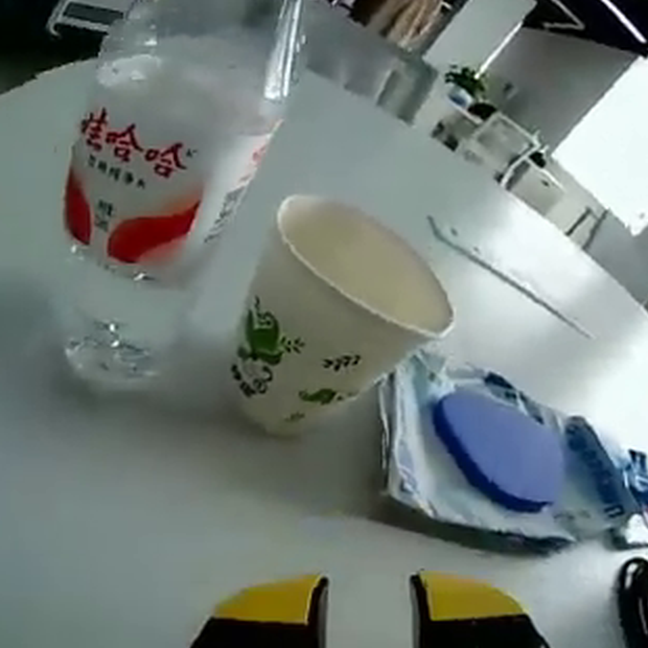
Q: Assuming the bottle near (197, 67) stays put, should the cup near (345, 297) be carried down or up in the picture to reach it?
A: up
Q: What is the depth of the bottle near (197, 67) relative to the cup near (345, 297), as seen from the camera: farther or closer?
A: closer
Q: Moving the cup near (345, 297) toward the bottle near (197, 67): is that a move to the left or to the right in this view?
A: left
